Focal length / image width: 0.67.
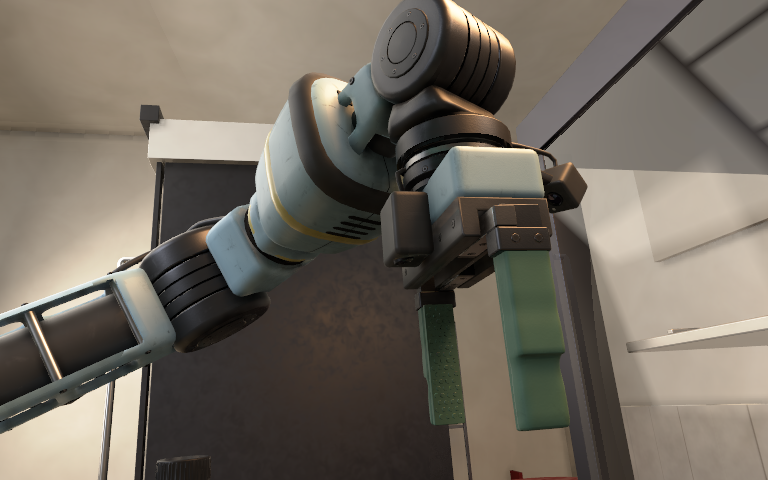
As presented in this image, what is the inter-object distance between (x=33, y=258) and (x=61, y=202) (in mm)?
345

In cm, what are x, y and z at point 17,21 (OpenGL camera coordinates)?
(-156.1, 93.1, -221.3)

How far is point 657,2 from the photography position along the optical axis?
463 millimetres

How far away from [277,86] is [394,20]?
2.62 m

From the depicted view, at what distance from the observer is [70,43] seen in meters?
2.36

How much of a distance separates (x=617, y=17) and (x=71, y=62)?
269.4 cm

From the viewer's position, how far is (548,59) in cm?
271.6

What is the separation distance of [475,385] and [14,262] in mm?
2669

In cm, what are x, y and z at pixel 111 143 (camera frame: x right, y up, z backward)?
(-163.2, 57.8, -311.2)

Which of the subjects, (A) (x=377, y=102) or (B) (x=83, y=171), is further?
(B) (x=83, y=171)

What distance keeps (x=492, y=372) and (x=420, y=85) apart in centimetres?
307.2

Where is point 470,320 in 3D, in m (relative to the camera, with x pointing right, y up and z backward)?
(0.540, -0.502, -3.241)

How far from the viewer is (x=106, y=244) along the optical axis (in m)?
2.93

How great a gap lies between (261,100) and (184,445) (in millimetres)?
1949

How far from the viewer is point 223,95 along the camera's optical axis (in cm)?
282.6

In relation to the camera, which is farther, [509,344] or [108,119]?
[108,119]

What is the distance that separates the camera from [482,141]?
28.8cm

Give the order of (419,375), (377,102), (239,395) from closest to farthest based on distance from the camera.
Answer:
(377,102), (239,395), (419,375)

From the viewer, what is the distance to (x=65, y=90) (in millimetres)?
2689

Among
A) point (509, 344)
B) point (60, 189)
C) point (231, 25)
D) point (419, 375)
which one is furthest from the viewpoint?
point (60, 189)

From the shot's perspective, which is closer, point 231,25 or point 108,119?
point 231,25

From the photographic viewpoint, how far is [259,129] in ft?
6.08

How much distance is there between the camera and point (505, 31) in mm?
2484
